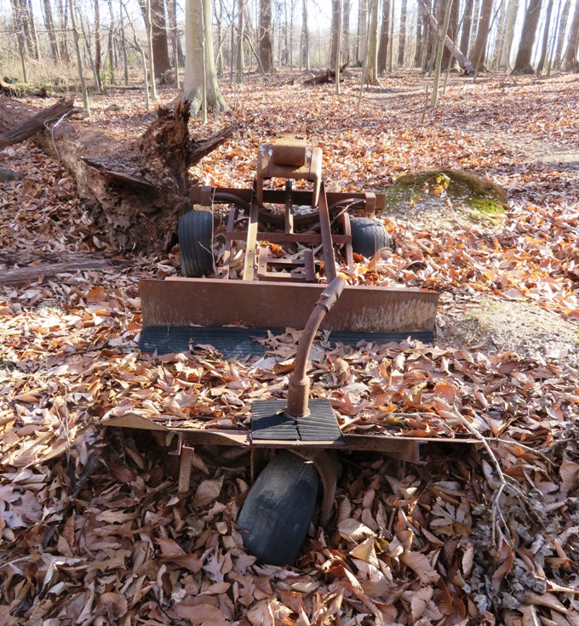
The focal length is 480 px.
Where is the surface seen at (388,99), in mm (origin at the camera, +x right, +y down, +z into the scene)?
(3567, -7700, 17203)

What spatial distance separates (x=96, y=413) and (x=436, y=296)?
8.79 feet

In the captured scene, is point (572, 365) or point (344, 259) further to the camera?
point (344, 259)

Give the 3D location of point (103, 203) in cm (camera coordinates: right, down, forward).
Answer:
(-229, -135, 589)

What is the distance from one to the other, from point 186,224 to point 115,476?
2978mm

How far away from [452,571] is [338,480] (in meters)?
0.76

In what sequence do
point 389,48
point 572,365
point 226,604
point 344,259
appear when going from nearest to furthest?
point 226,604, point 572,365, point 344,259, point 389,48

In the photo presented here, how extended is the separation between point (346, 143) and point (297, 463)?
8883mm

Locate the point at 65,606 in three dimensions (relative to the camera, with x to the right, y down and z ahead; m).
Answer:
(-1.10, 1.45, 2.36)

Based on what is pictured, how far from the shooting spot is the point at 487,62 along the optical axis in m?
36.2

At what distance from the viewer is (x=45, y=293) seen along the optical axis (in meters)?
4.82

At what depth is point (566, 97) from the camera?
1609 cm

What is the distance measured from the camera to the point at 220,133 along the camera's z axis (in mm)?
6270

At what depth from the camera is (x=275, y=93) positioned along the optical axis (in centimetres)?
1733

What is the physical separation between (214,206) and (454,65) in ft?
75.4

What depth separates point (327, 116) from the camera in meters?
13.2

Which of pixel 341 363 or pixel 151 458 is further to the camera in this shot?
pixel 341 363

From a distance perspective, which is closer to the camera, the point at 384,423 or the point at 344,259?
the point at 384,423

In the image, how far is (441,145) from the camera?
1013 centimetres

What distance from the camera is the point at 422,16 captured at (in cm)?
2502

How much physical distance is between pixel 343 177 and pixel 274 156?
330 cm

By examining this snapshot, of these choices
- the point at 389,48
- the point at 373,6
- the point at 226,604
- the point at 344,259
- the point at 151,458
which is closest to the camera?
the point at 226,604

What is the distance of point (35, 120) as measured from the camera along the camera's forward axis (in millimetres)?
6621
